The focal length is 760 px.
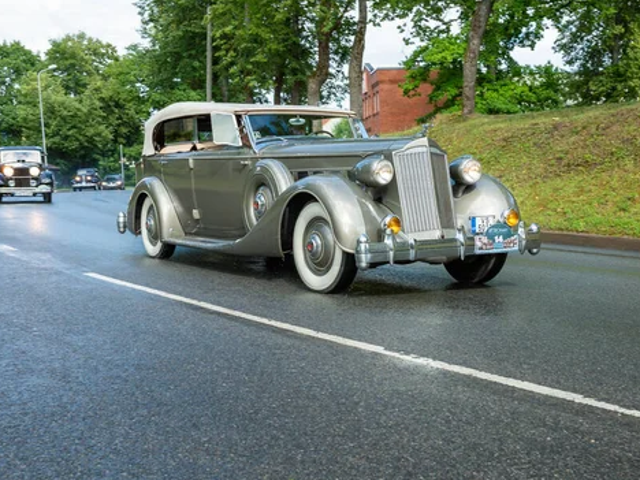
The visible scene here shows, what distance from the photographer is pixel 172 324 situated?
550cm

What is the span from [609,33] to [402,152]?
38.4 metres

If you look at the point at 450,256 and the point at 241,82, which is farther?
the point at 241,82

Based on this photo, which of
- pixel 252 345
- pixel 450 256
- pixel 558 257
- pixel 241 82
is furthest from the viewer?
pixel 241 82

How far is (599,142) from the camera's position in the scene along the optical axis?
16.2 metres

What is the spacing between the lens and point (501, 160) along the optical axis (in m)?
18.4

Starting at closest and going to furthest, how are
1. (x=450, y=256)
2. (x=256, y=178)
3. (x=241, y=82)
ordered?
1. (x=450, y=256)
2. (x=256, y=178)
3. (x=241, y=82)

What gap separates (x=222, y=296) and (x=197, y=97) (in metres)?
37.1

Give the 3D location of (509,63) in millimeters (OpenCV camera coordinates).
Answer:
(10673, -9954, 43243)

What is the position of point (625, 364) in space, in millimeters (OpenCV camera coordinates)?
(1732, 705, 4397)

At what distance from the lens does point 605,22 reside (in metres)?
40.8

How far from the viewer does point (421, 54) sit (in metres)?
45.2

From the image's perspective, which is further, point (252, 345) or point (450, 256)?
point (450, 256)

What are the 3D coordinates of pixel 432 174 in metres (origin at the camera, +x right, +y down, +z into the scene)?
(1.00, -0.59, 6.82)

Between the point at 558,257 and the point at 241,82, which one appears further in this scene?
the point at 241,82

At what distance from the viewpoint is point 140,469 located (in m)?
2.87

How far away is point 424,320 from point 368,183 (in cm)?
152

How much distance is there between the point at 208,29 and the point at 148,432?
1390 inches

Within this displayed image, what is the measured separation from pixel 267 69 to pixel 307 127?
23700mm

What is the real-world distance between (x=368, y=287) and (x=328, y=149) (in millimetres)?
1403

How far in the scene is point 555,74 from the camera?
1760 inches

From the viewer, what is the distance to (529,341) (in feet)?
16.3

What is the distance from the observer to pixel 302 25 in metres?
31.3
